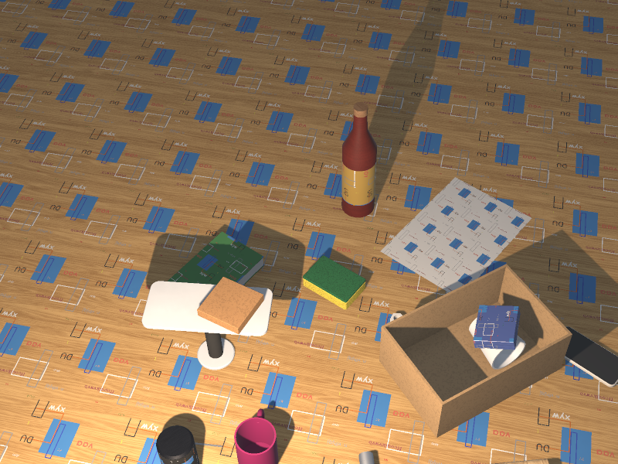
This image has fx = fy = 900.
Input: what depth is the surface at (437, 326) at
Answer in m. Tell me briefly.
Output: Maybe 1.8m.
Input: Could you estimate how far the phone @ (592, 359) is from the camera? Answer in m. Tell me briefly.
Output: Around 1.8m.
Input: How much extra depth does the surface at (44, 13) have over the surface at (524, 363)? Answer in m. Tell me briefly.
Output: 1.0m behind.
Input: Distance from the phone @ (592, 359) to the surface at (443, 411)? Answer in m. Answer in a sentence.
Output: It's about 0.4m.
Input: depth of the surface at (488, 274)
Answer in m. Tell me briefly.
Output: About 1.8m.
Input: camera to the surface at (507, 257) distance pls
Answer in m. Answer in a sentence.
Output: I'd estimate 2.0m.
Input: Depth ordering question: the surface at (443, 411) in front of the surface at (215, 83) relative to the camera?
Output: yes
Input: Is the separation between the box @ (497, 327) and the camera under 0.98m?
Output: no
